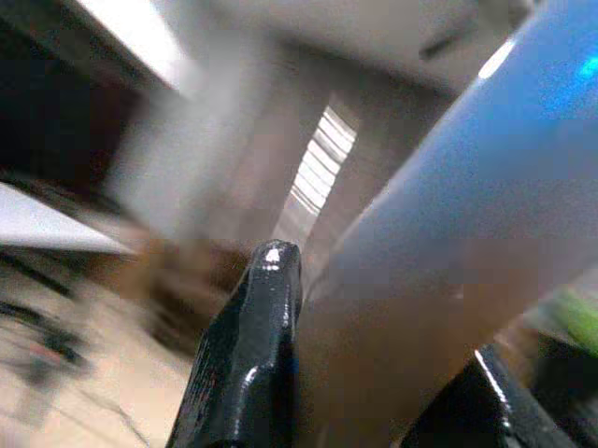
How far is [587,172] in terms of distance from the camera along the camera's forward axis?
5.8 centimetres

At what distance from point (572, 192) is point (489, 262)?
1.7cm

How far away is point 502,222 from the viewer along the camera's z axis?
0.206 ft

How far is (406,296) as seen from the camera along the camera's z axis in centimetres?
6.9

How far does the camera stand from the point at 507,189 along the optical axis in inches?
2.44

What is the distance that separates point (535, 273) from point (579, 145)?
0.86 inches

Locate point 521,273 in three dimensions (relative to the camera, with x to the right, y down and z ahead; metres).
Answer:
(0.038, 0.009, 0.064)

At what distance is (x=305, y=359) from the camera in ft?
0.209

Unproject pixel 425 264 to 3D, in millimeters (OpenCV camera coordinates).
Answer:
(23, 8, 67)

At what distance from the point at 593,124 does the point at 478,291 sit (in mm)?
31

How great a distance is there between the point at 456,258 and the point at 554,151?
23mm

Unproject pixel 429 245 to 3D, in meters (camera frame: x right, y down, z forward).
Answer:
(0.023, 0.004, 0.067)

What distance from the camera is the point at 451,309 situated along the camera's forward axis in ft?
0.221

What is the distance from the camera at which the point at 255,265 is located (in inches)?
3.16

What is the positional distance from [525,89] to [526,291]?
0.115 ft

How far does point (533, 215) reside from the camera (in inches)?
2.41

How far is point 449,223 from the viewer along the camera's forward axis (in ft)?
0.215
